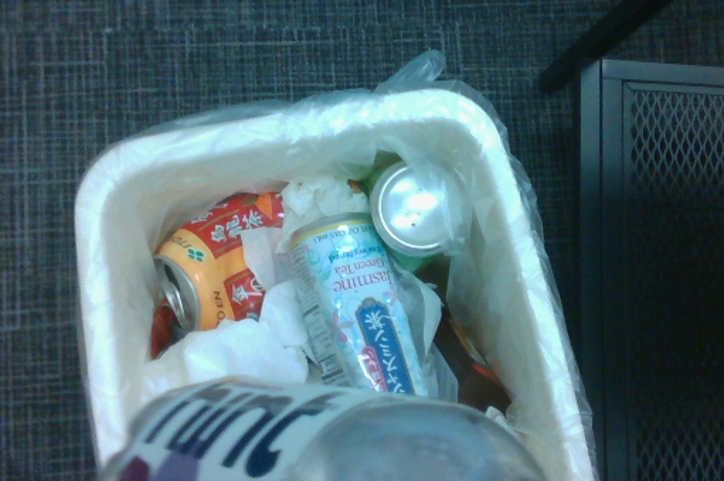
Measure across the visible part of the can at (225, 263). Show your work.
Physical span ≈ 7.2 cm
Edge pixels: (212, 210), (239, 319)
Span in the image = sqrt((239 - 212)^2 + (319 - 210)^2) = 112 px
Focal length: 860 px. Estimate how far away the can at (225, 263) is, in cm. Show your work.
Depth = focal length * physical span / span in the image = 860 * 7.2 / 112 = 55.3 cm
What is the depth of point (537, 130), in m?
0.882
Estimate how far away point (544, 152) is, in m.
0.880
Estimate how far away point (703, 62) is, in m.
0.923
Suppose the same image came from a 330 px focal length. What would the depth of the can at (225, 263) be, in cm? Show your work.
Depth = focal length * physical span / span in the image = 330 * 7.2 / 112 = 21.2 cm
